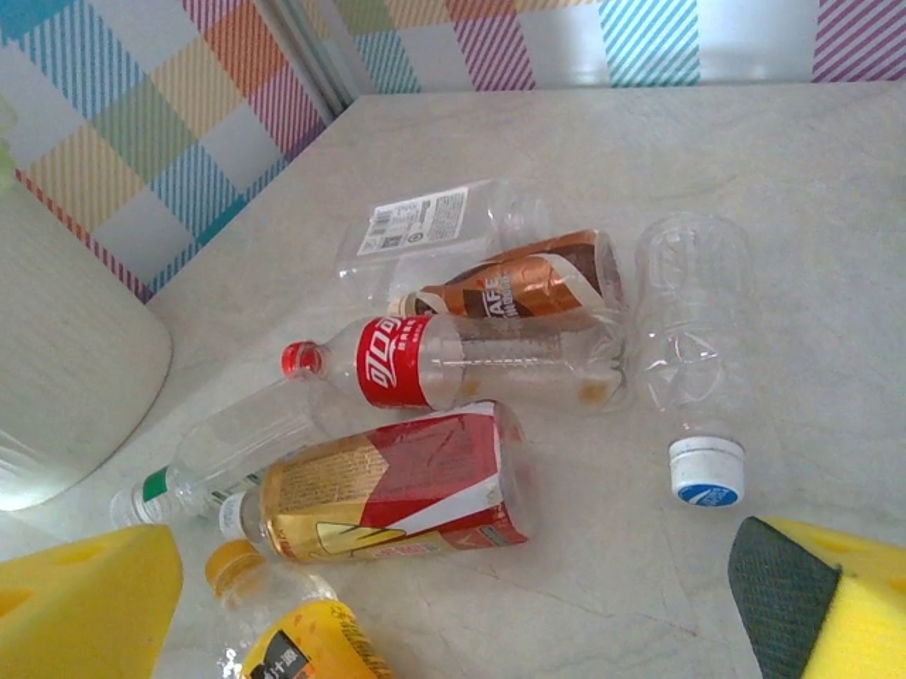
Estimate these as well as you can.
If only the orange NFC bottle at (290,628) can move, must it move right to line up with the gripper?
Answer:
yes
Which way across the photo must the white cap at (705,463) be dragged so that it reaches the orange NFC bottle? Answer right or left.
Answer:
left
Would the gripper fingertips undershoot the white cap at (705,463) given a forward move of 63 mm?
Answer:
yes
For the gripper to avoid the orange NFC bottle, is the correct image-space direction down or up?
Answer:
up
